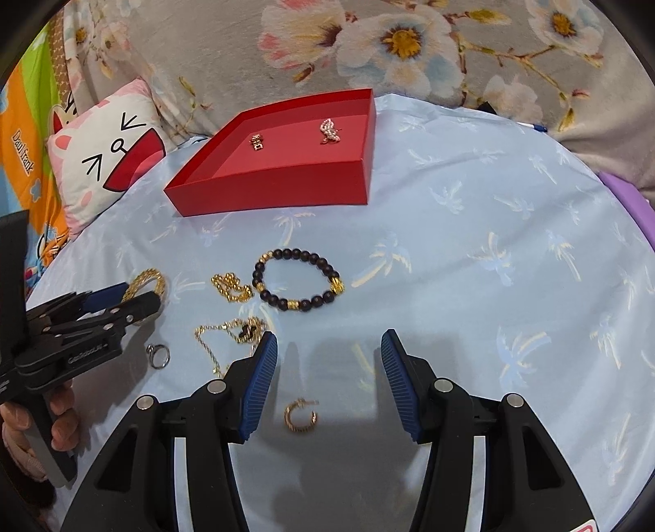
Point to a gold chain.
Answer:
(231, 287)

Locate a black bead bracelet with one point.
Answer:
(301, 280)

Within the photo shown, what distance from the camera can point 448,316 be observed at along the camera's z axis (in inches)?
5.71

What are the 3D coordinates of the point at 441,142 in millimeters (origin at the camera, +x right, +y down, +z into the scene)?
(147, -175, 277)

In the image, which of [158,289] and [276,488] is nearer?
[276,488]

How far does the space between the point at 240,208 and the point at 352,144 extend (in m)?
0.167

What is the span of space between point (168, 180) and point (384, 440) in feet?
1.691

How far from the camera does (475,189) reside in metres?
0.226

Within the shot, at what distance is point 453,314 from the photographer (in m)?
0.145

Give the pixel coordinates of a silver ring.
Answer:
[159,355]

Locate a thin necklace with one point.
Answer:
(229, 331)

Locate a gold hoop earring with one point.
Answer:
[302,415]

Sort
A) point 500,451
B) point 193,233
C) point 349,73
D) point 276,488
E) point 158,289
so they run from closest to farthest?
1. point 500,451
2. point 276,488
3. point 158,289
4. point 193,233
5. point 349,73

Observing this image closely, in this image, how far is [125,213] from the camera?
36.7cm

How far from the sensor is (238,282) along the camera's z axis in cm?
19.3

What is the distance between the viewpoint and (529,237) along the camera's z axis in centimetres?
17.2

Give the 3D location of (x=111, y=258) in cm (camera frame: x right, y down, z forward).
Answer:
(-31.2, -2.3, 26.6)

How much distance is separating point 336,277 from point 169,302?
0.487 ft

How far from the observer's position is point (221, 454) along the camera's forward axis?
49 millimetres

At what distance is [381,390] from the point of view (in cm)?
12.4

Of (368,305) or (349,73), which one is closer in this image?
(368,305)

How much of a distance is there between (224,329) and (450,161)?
0.292 meters
